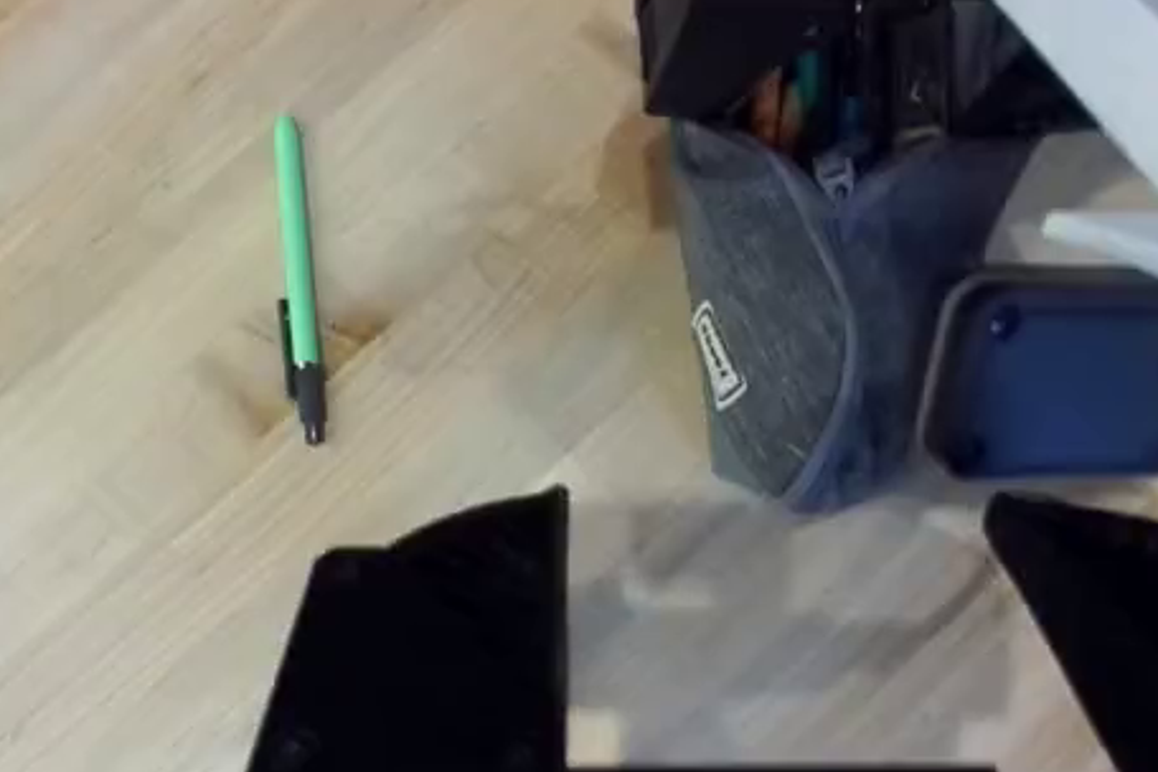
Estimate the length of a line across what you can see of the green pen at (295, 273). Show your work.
Actual span ~ 14.4 cm
Edges: (281, 115), (311, 441)
Apparent span = sqrt((311 - 281)**2 + (441 - 115)**2) = 327 px
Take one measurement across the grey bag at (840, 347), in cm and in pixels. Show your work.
Actual span ~ 10.6 cm
Edges: (832, 508), (848, 196)
Apparent span = sqrt((848 - 832)**2 + (508 - 196)**2) = 312 px
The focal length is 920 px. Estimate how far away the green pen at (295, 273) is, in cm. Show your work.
Distance = focal length * actual span / apparent span = 920 * 14.4 / 327 = 40.5 cm
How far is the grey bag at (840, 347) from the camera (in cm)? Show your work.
Distance = focal length * actual span / apparent span = 920 * 10.6 / 312 = 31.3 cm
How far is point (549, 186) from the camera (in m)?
0.396
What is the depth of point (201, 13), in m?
0.419
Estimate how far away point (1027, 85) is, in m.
0.308
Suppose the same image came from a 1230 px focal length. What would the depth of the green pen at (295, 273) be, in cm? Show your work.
Distance = focal length * actual span / apparent span = 1230 * 14.4 / 327 = 54.2 cm
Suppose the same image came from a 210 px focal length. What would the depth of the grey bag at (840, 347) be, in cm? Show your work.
Distance = focal length * actual span / apparent span = 210 * 10.6 / 312 = 7.1 cm
